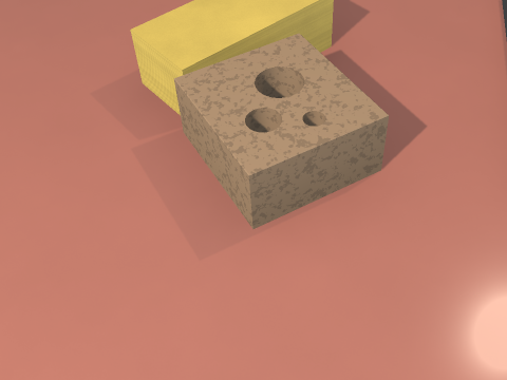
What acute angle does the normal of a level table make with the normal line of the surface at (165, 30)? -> 0°.
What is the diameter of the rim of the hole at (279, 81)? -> 2.8 cm.
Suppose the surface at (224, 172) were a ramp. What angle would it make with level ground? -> 90°.
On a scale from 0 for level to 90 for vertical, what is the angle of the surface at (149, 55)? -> 90°.
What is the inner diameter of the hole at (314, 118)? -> 1.2 cm.
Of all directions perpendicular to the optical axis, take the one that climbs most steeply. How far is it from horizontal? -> 42°.
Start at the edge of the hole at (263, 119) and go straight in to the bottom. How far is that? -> 1.4 cm.
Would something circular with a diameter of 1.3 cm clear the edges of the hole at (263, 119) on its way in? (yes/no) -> Yes.
